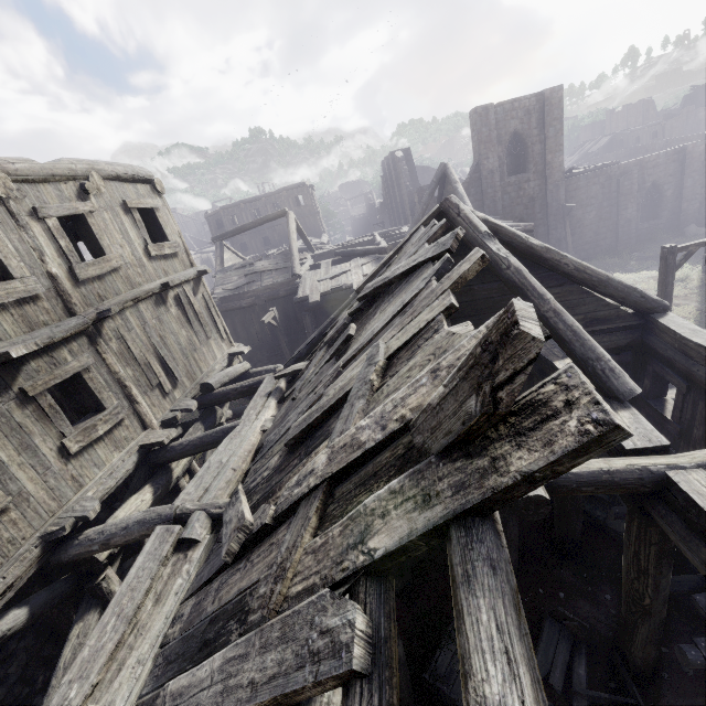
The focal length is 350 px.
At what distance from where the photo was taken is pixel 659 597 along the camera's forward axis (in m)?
5.13

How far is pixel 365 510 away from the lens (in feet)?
6.59

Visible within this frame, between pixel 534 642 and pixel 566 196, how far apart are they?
29166 mm

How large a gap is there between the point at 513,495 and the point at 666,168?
36.3 meters

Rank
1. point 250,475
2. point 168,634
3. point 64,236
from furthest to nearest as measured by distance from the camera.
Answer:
point 64,236 > point 250,475 > point 168,634

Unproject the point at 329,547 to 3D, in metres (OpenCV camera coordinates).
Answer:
(-0.14, 1.16, 2.10)

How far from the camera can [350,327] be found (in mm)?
5559

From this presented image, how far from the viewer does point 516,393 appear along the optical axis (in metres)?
1.42

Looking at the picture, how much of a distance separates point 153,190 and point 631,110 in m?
101

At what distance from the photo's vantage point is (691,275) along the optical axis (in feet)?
62.2

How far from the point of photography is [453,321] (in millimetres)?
8281

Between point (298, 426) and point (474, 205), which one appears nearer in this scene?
point (298, 426)

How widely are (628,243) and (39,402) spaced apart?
118 ft

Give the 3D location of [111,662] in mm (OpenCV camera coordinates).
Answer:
(-2413, 3097, 3533)

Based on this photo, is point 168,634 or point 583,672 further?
point 583,672

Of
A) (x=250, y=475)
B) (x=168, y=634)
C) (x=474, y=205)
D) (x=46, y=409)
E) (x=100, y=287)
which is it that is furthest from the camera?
(x=474, y=205)

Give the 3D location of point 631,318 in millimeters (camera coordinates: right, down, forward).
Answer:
(6155, -768, 7801)

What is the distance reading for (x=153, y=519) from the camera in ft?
17.0

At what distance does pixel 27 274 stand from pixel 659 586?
11.2 m

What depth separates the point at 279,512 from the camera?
294cm

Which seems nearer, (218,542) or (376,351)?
(376,351)

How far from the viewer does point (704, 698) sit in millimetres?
5523

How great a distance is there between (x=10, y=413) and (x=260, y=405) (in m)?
4.00
